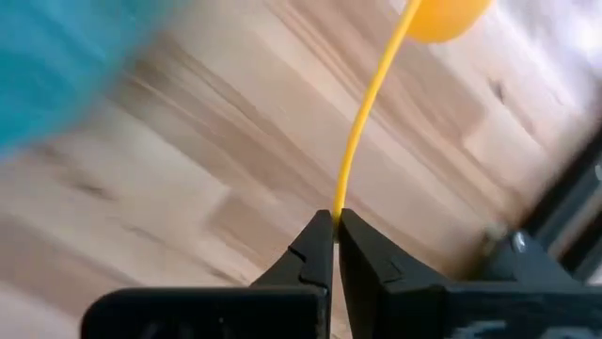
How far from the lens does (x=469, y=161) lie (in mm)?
238

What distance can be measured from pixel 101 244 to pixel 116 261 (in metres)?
0.015

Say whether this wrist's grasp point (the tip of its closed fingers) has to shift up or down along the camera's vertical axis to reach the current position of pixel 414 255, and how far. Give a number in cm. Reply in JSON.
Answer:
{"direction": "down", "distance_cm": 4.9}

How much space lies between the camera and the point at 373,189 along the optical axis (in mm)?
227

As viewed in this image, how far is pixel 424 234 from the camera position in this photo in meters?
0.241

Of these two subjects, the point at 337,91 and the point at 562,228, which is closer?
the point at 337,91

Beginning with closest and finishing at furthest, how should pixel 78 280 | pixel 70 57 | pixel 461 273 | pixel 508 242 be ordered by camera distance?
pixel 70 57 → pixel 78 280 → pixel 508 242 → pixel 461 273

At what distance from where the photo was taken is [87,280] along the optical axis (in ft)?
0.648

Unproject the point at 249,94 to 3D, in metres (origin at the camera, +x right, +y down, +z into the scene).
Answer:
(-0.037, -0.050, 0.199)

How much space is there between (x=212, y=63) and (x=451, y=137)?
0.180 metres

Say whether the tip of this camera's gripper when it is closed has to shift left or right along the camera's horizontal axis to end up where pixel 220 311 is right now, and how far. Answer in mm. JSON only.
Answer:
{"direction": "left", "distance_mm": 21}

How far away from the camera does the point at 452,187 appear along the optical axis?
0.783 ft

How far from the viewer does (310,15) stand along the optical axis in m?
0.199

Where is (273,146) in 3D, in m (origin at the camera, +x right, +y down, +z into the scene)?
(-0.023, -0.016, 0.207)

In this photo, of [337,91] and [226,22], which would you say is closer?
[226,22]

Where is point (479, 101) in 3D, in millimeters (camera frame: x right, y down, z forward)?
(132, -53, 231)

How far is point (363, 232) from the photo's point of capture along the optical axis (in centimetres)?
8.5

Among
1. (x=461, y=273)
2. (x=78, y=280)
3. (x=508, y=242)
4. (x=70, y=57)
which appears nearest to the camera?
(x=70, y=57)

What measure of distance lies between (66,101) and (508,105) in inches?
12.07

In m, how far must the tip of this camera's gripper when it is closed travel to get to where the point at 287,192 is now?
0.108

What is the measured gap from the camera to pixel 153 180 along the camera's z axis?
0.643ft

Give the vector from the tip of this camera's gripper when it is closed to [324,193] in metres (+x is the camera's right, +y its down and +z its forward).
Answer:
(0.002, -0.002, 0.111)

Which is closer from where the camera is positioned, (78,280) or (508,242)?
(78,280)

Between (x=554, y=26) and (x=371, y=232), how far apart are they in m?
0.262

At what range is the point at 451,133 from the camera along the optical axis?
0.231 metres

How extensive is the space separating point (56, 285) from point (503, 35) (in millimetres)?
357

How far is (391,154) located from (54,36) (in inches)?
8.79
